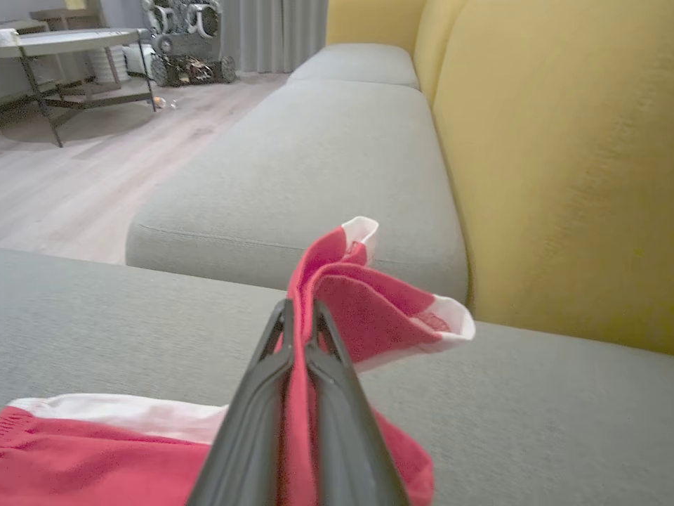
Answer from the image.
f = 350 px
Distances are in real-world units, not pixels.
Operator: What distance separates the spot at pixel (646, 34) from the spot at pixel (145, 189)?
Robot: Approx. 1.457 metres
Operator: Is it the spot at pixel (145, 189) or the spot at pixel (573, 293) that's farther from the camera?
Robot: The spot at pixel (145, 189)
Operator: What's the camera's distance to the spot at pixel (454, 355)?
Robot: Approx. 0.329 metres
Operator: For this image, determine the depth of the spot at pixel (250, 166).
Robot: Approx. 0.666 metres
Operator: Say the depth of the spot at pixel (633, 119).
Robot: Approx. 0.330 metres
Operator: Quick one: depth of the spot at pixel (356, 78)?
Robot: Approx. 1.440 metres
